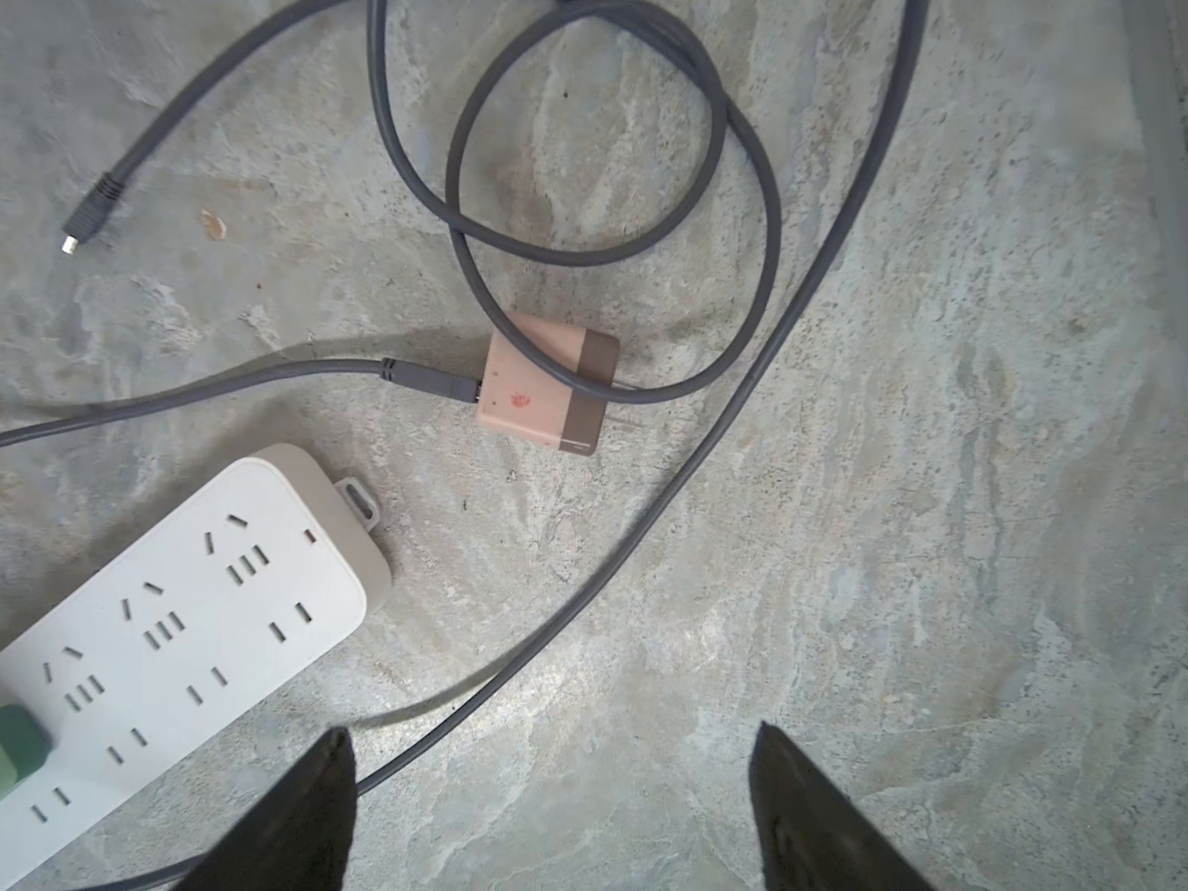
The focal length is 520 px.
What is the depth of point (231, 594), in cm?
19.6
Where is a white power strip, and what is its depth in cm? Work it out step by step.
Pixel: (257, 576)
Endpoints: (72, 595), (192, 749)
Size in the image = √((192 - 72)² + (749 - 595)²) = 195 px
Physical size ≈ 7.2 cm
Depth = focal length · physical size / size in the image = 520 · 7.2 / 195 = 19.2 cm
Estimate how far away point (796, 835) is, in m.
0.076
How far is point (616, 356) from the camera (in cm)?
19.2
